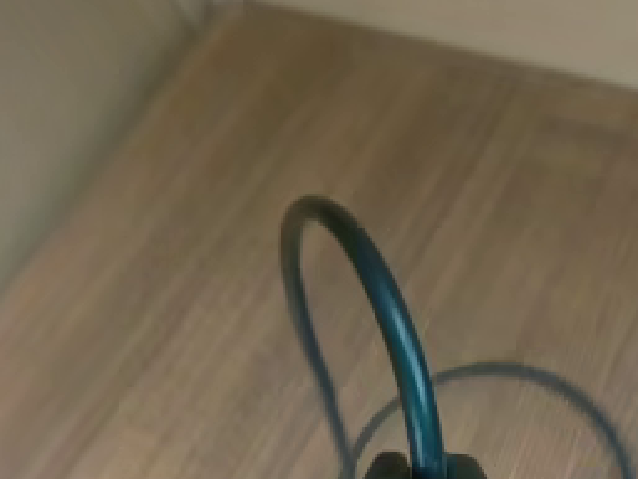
viewer distance to the surface at <433, 145>: 51.8 cm.
the surface at <520, 353> camera range: 43.1 cm.
farther from lens, the surface at <192, 102> or the surface at <430, 6>: The surface at <192, 102>.
Euclidean distance the surface at <192, 102> to the surface at <430, 6>: 19.5 cm.
the surface at <636, 249> ↔ the surface at <626, 408> distance: 9.2 cm.
the surface at <636, 249> z-depth: 43.6 cm.
the surface at <420, 160> vs the surface at <626, 408> closest: The surface at <626, 408>.
